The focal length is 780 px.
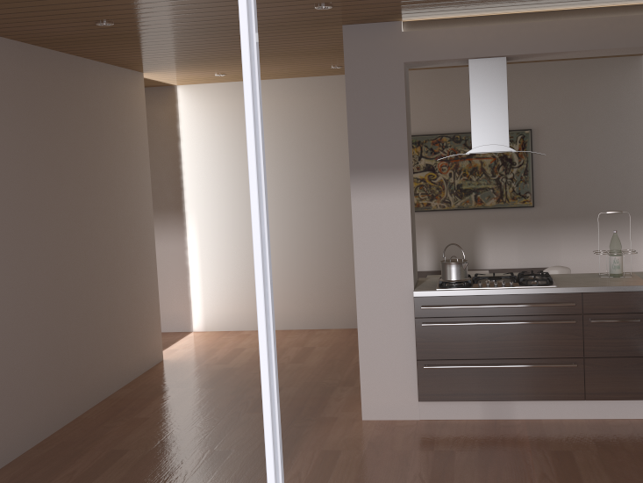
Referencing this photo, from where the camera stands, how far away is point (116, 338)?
658 cm

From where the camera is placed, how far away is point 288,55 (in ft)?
21.4

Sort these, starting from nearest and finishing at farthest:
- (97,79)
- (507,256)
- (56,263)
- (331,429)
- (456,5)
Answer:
(456,5), (331,429), (56,263), (97,79), (507,256)

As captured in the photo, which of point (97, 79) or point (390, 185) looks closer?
point (390, 185)

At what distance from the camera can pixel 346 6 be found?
4539mm

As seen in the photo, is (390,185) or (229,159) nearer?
(390,185)

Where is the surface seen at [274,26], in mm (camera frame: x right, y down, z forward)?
(-312, -1415, 5119)

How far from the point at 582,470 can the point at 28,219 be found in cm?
386

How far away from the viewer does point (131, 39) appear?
212 inches

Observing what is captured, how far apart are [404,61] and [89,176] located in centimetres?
270

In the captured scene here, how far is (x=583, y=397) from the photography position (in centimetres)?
505

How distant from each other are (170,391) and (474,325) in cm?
268

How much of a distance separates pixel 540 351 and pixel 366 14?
2452 millimetres

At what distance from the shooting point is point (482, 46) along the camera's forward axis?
501cm

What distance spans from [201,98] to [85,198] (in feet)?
8.71

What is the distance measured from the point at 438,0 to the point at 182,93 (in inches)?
180

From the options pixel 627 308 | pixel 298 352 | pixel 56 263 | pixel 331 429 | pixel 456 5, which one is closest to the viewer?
pixel 456 5

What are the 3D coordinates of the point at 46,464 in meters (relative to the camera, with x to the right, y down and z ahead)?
(-1.72, 1.39, 5.02)

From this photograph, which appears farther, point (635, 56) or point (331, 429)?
point (635, 56)

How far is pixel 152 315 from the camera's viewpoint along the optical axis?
731cm

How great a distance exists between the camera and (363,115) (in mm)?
5201

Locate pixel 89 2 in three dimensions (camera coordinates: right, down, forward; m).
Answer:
(-1.23, -1.27, 4.17)

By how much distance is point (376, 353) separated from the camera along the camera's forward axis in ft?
17.6
